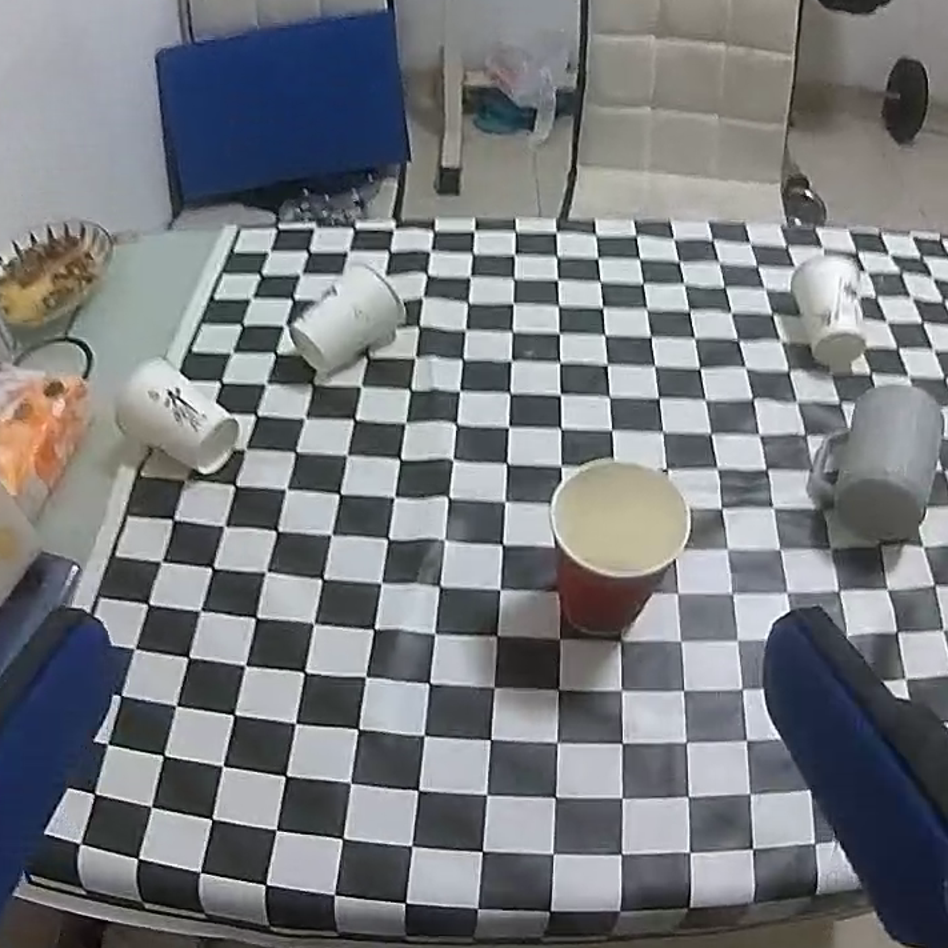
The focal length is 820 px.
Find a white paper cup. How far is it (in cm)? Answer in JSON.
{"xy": [364, 310], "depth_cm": 72.1}
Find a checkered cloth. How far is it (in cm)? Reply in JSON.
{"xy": [358, 731], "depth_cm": 51.0}
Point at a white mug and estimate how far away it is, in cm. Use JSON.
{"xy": [824, 286], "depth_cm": 70.8}
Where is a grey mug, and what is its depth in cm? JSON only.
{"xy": [876, 472], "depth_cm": 54.4}
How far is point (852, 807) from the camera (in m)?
0.08
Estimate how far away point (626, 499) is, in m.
0.50
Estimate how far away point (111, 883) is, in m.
0.43
